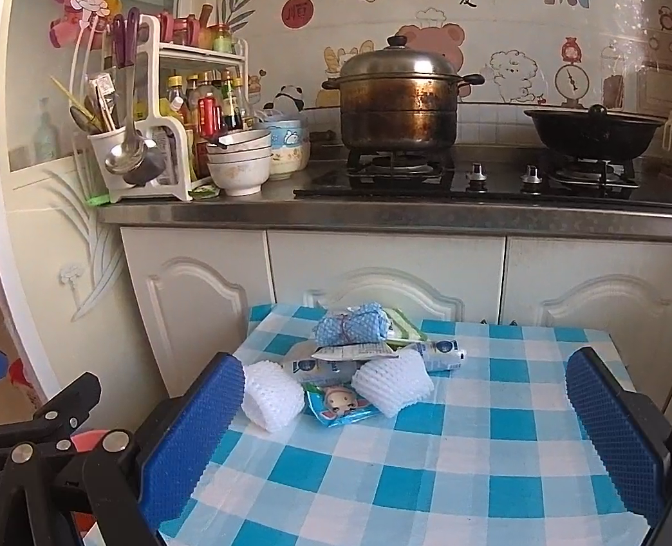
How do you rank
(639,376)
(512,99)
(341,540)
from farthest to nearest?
1. (512,99)
2. (639,376)
3. (341,540)

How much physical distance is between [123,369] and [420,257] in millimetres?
838

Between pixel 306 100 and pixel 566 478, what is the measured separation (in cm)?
111.9

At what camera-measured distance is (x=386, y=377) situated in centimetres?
44.3

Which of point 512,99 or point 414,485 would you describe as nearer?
point 414,485

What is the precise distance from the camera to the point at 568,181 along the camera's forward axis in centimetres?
66.1

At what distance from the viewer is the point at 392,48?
0.688 metres

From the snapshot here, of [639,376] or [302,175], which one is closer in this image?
[639,376]

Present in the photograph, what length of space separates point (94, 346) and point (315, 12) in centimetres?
109.2

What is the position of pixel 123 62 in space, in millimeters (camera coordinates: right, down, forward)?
(-438, -389, 618)

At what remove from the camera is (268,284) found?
746 mm

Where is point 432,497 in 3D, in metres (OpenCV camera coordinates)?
(0.086, 0.227, 0.344)

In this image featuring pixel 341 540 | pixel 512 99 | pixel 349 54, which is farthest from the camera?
pixel 349 54

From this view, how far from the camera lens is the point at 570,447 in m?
0.365

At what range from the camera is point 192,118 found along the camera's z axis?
0.805m

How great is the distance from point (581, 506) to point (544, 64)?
3.430 feet

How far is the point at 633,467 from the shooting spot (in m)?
0.060

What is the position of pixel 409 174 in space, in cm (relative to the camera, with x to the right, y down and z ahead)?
(14.4, -19.6, 76.4)

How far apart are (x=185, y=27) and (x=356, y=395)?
2.726 ft

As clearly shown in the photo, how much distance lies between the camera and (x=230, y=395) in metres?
0.110

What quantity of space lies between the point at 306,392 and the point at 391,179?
451mm

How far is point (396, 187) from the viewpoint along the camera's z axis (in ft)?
2.241

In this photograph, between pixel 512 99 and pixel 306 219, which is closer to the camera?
pixel 306 219
